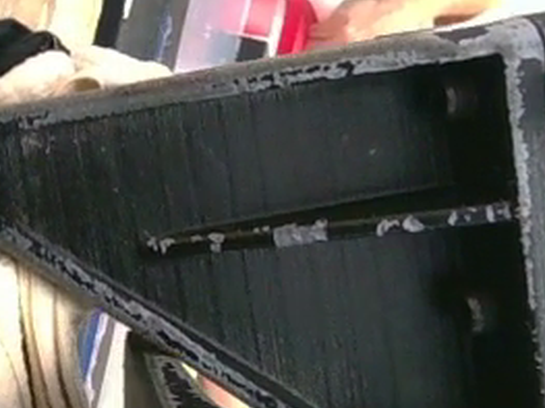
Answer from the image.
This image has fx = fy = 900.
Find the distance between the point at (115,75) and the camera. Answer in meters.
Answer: 0.151
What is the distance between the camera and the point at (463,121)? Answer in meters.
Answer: 0.127
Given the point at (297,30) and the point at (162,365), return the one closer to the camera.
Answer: point at (162,365)
